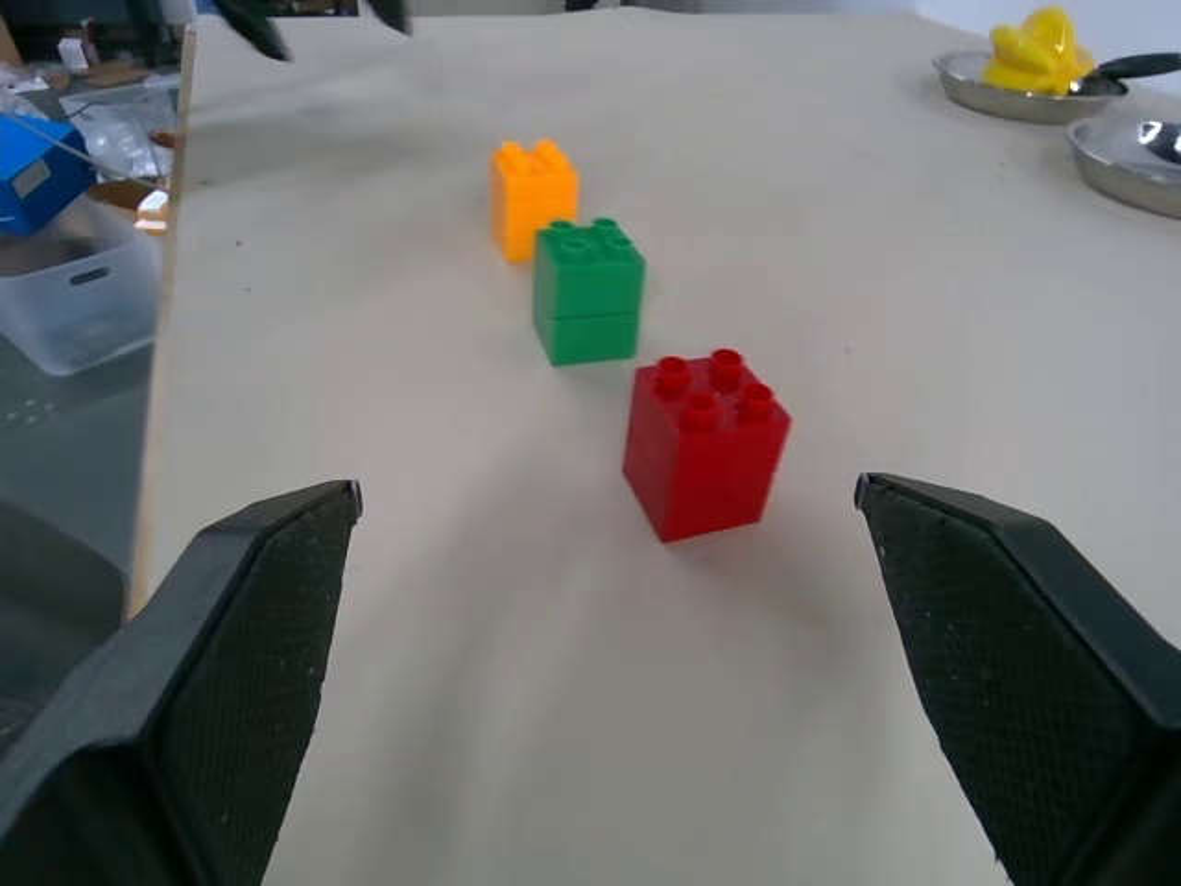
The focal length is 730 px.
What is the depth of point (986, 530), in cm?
7.5
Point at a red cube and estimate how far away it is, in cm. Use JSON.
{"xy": [707, 432], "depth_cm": 17.6}
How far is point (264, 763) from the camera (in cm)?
6.9
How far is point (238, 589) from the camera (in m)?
0.07
